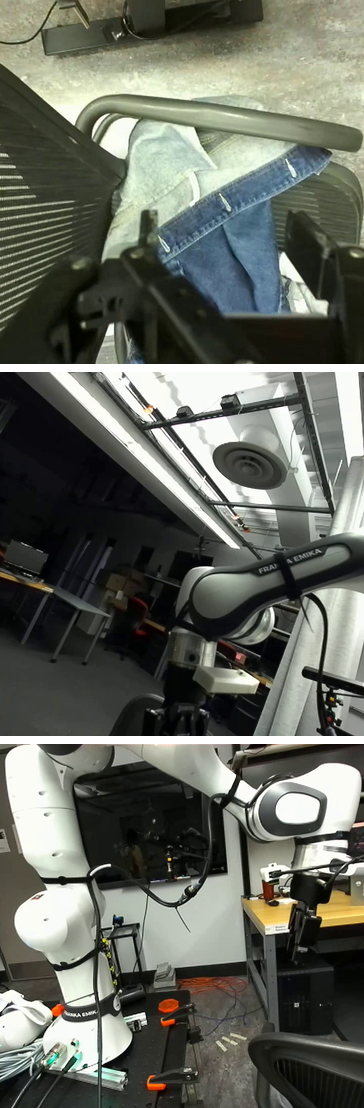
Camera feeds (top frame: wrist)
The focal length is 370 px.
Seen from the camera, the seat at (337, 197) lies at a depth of 70 centimeters.
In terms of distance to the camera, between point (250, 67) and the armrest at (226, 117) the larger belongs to point (250, 67).
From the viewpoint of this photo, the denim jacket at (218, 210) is 59 centimeters away.
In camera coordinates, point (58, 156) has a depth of 38 centimeters.
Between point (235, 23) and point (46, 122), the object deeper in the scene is point (235, 23).
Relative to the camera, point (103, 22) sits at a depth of 103 centimeters.
